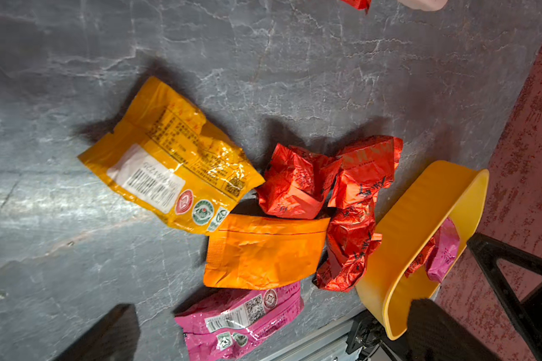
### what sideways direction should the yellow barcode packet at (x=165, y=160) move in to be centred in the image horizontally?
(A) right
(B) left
A

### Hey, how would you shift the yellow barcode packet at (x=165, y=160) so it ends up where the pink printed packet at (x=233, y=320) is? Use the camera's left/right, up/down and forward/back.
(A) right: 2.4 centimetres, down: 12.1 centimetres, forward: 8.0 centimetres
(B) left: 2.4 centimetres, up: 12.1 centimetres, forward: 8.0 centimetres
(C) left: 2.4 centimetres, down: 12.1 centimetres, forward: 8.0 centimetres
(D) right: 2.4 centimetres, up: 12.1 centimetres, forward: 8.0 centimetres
A

